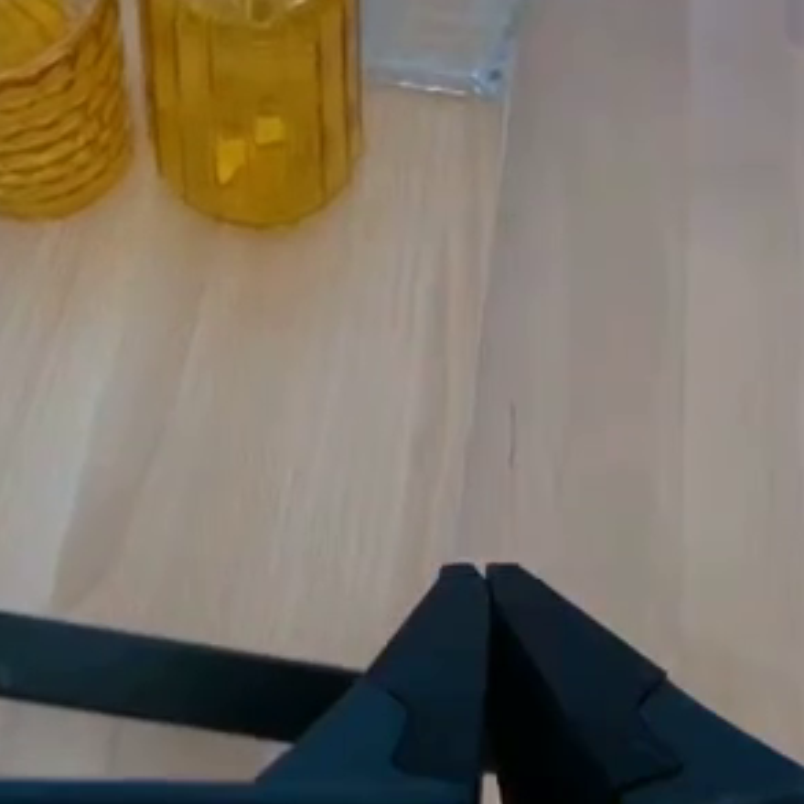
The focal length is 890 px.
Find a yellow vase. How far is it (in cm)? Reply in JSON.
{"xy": [251, 1], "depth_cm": 20.5}
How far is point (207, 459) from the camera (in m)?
0.263
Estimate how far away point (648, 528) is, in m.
0.328
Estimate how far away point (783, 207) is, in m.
0.375
